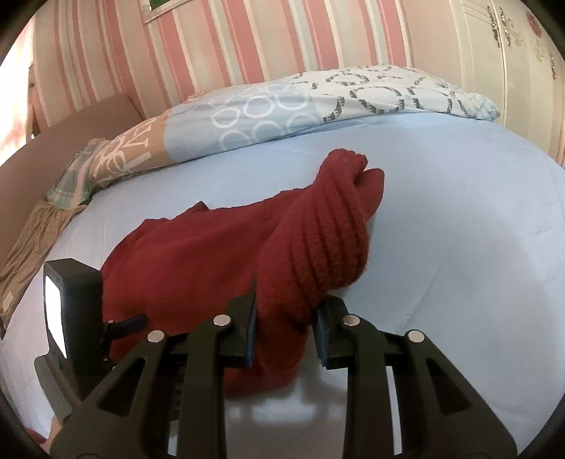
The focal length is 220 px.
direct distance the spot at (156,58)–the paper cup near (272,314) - no paper cup visible
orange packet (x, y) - not in this picture
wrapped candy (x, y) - not visible
